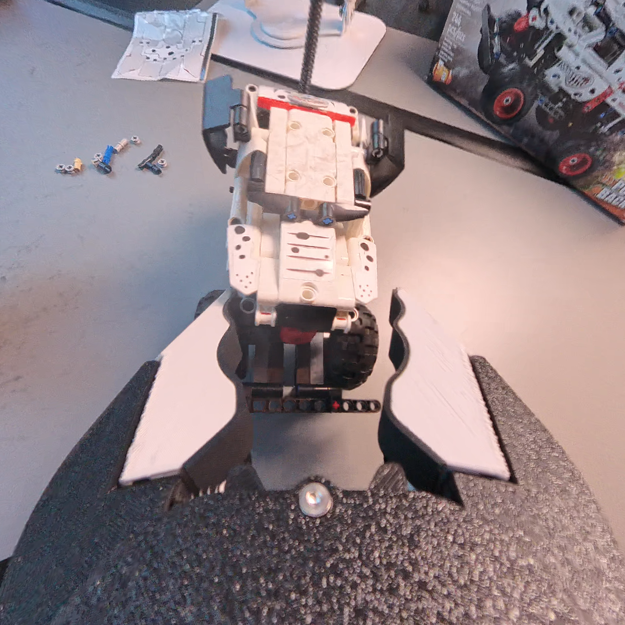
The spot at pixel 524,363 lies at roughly twenty-one centimetres from the camera.
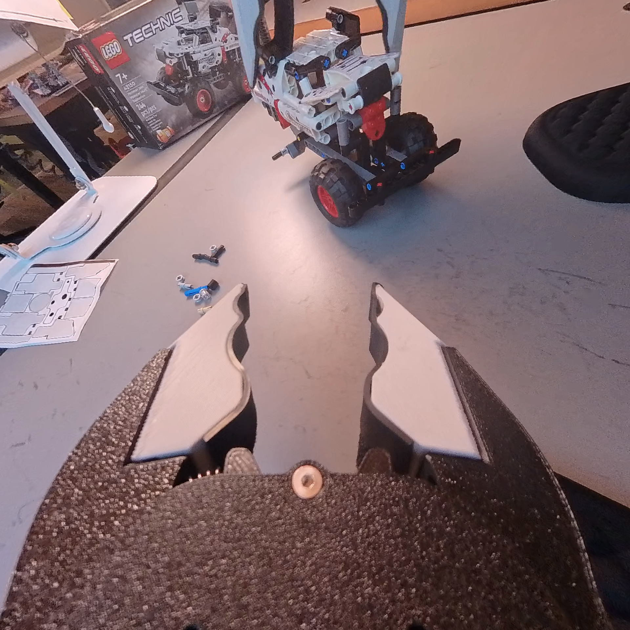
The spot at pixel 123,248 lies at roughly thirty-two centimetres from the camera.
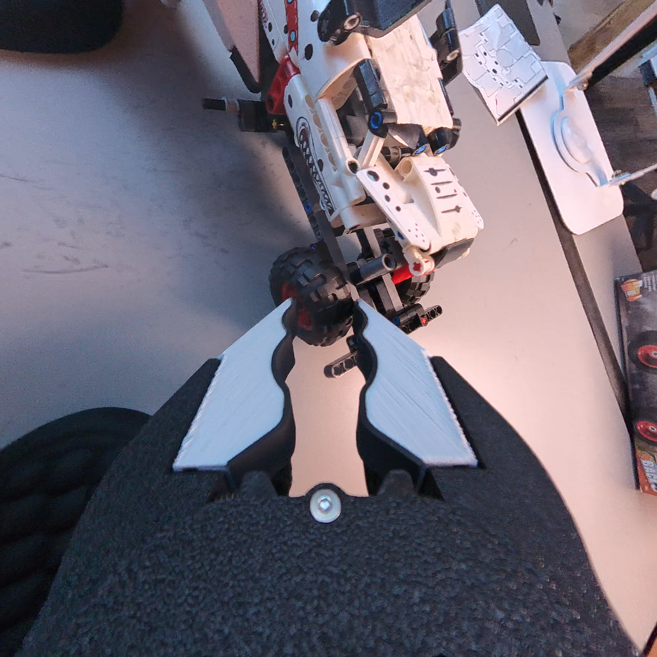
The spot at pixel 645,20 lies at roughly twenty-nine centimetres from the camera.
